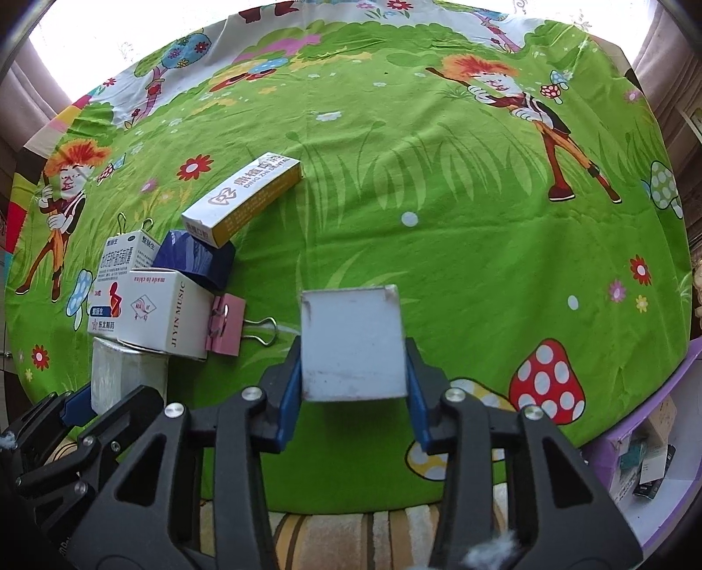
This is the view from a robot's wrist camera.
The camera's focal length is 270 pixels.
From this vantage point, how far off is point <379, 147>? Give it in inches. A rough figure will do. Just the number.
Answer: 7
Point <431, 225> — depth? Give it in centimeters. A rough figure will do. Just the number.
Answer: 16
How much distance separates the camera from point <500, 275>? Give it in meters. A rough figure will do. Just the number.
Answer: 0.14
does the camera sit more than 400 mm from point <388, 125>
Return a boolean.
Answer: false
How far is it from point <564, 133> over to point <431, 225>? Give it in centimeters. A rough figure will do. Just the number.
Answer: 22
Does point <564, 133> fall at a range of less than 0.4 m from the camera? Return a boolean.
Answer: true
